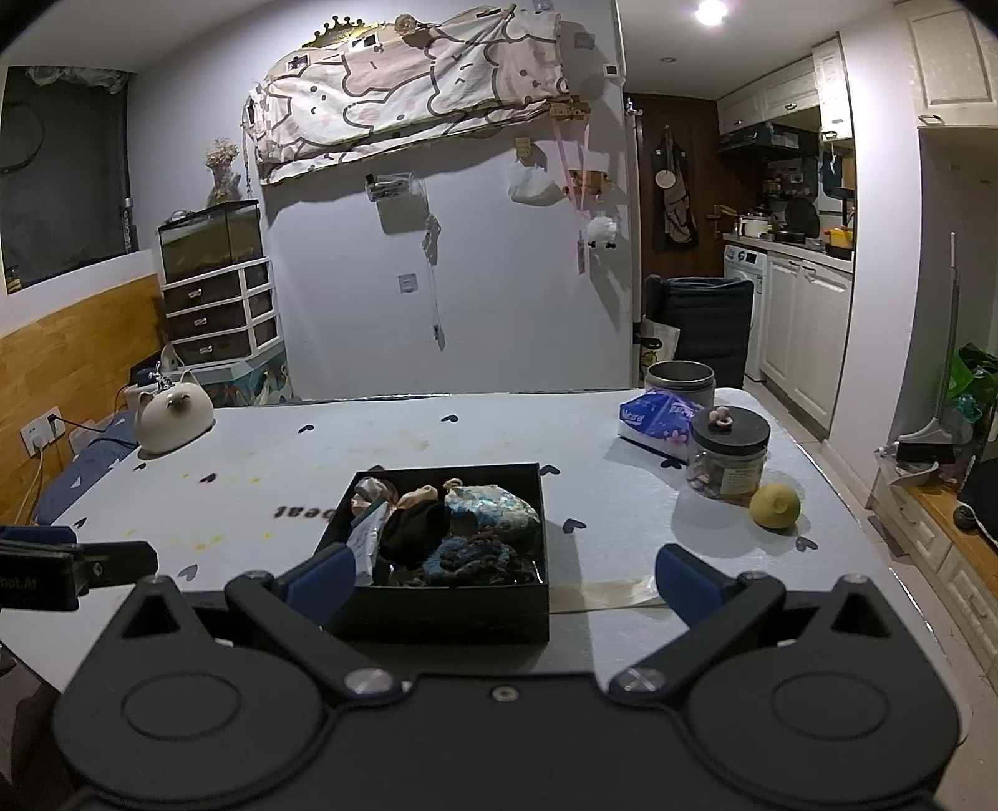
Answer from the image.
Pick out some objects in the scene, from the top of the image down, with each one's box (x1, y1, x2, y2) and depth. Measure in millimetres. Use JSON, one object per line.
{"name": "white drawer cabinet", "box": [758, 58, 820, 120], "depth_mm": 1613}
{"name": "white drawer cabinet", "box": [717, 85, 765, 135], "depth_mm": 2277}
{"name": "glass fish tank", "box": [158, 200, 264, 284], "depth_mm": 1117}
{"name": "white washing machine", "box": [724, 245, 769, 382], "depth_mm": 2712}
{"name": "white drawer cabinet", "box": [762, 253, 853, 428], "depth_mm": 1961}
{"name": "white drawer cabinet", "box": [161, 256, 282, 369], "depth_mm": 1204}
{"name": "black chair", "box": [644, 276, 755, 389], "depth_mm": 1388}
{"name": "white cat-shaped lamp", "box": [135, 371, 215, 455], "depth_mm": 713}
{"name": "purple tissue pack", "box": [618, 390, 701, 461], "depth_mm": 601}
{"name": "clear jar", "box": [687, 439, 768, 506], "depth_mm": 493}
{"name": "black box", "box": [316, 464, 550, 644], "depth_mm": 342}
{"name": "yellow round fruit", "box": [750, 483, 801, 530], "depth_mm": 439}

